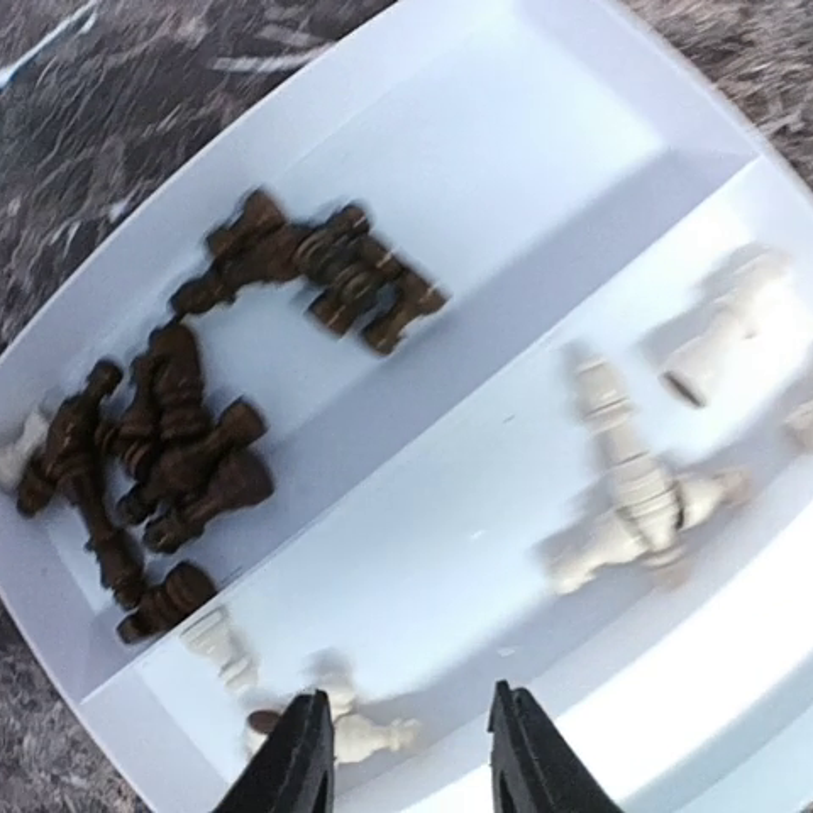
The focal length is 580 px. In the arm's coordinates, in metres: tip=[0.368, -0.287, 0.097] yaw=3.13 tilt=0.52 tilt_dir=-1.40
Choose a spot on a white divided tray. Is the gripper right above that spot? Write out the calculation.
White divided tray: pixel (527, 144)
Going straight down, the gripper lands at: (438, 610)
Gap right in the image ≈ 0.034 m
Gap up in the image ≈ 0.144 m
Image right, in the arm's axes = (cos(yaw), sin(yaw)) = (cos(3.13), sin(3.13)) = (-1.000, 0.012)
Image up, in the arm's axes = (-sin(yaw), cos(yaw)) = (-0.012, -1.000)
Move = gap right × image right + gap up × image up = 0.034 × (-1.000, 0.012) + 0.144 × (-0.012, -1.000) = (-0.036, -0.144) m
New position = tip + move = (0.368, -0.287) + (-0.036, -0.144) = (0.332, -0.431) m
Length of the move = √((-0.036)² + (-0.144)²) = 0.148 m
Lined up (within 0.02 m)? 0.148 ≥ 0.02, so no
